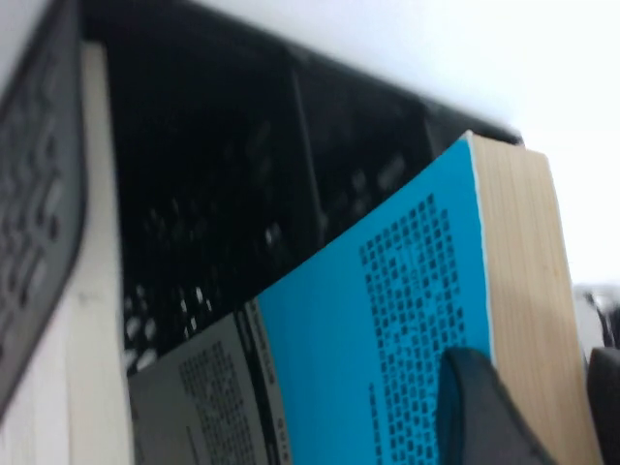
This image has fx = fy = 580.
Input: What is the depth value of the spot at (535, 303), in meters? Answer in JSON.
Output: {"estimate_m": 0.115}
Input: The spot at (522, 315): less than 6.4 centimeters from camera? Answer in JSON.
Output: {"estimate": false}
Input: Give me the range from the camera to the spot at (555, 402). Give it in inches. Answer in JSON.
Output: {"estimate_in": 4.1}
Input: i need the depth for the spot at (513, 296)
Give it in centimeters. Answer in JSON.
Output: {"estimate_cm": 11.4}
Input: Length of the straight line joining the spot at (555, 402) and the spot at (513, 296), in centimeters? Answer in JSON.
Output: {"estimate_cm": 2.0}
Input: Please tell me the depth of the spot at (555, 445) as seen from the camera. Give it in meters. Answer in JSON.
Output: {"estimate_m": 0.102}
